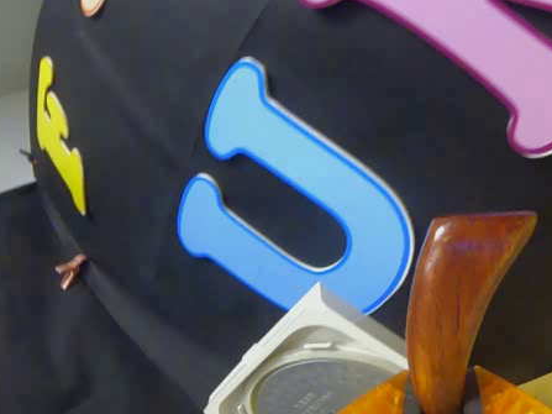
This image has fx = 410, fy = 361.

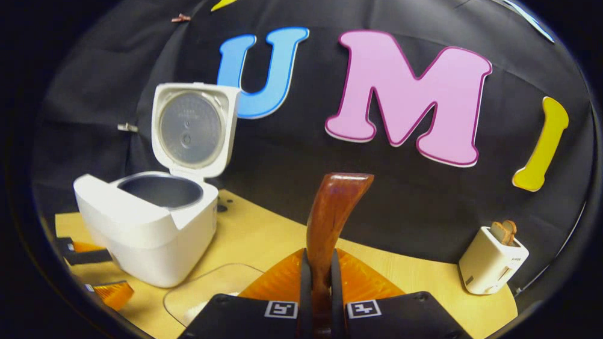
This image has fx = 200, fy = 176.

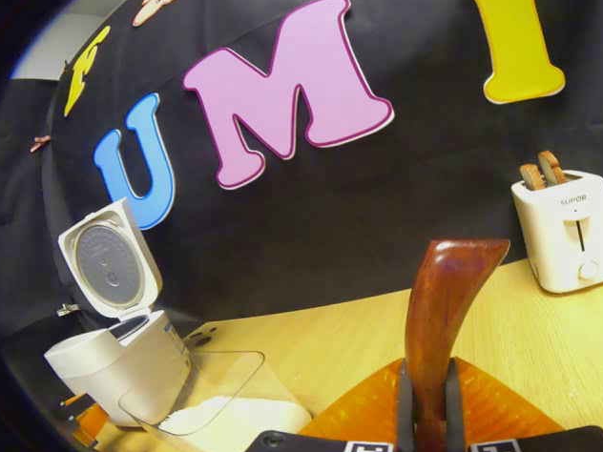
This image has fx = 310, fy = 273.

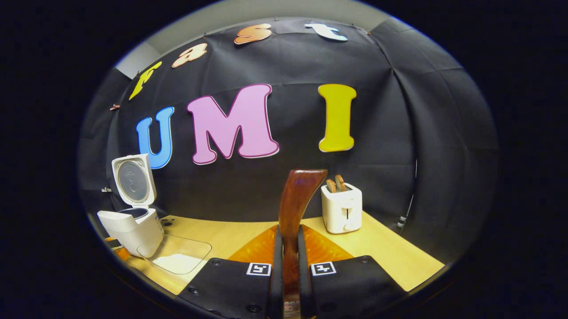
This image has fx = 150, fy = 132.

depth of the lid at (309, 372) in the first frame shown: 30.4 cm
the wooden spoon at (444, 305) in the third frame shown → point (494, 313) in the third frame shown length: 35.0 cm
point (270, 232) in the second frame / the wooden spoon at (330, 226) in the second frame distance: 47.6 cm
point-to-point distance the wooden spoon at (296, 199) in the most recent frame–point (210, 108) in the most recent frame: 53.7 cm
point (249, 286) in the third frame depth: 69.3 cm
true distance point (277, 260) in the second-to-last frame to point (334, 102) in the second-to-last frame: 36.0 cm
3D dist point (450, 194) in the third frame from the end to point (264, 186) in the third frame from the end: 52.1 cm
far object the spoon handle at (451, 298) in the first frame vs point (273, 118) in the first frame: point (273, 118) in the first frame
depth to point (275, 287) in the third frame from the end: 8.5 cm
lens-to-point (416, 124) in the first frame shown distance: 31.4 cm
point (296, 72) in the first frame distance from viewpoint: 35.2 cm
